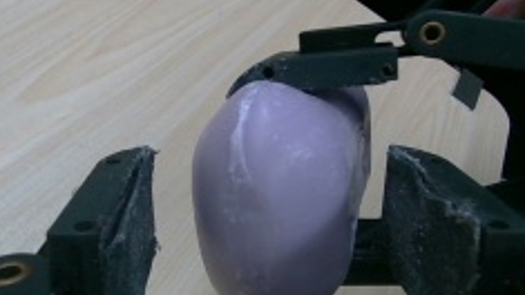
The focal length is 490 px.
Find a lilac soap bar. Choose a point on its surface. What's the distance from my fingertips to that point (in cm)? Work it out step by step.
Where the fingertips would meet: pixel (273, 179), depth ≈ 11.4 cm
Lilac soap bar: pixel (282, 148), depth ≈ 9.1 cm
Ahead = object depth − fingertip depth = 9.1 − 11.4 = -2.3 cm
Right of the fingertips ≈ 0.0 cm
Down from the fingertips ≈ -0.7 cm
Distance = √(ahead² + right² + down²) = √((-2.3)² + 0.0² + (-0.7)²) = 2.4 cm
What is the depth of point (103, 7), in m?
0.30
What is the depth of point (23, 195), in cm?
21.2
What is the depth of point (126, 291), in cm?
7.9
